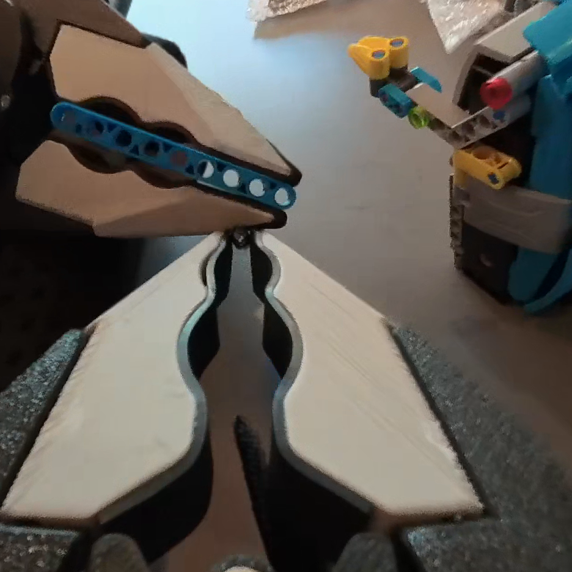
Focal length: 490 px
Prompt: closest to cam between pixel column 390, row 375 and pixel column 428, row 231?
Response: Pixel column 390, row 375.

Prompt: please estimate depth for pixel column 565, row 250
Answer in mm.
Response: 173 millimeters.

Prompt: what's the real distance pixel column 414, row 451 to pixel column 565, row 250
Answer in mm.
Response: 130 millimeters.

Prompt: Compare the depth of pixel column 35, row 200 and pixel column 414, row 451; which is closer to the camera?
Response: Pixel column 414, row 451.

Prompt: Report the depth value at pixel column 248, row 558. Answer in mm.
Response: 182 millimeters.

